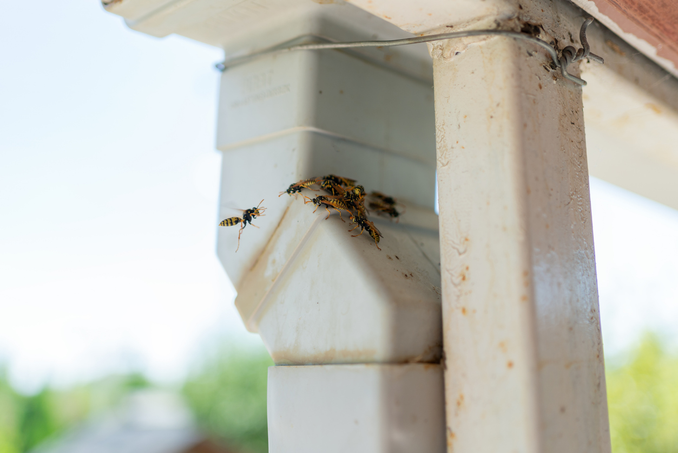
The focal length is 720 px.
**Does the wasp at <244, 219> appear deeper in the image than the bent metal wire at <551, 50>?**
yes

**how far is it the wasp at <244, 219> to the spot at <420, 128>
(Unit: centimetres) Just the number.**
9.5

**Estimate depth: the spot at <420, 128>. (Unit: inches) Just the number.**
13.1

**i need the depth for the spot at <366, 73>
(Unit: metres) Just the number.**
0.312

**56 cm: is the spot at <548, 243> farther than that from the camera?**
no

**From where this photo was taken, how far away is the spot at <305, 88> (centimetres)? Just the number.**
29.0

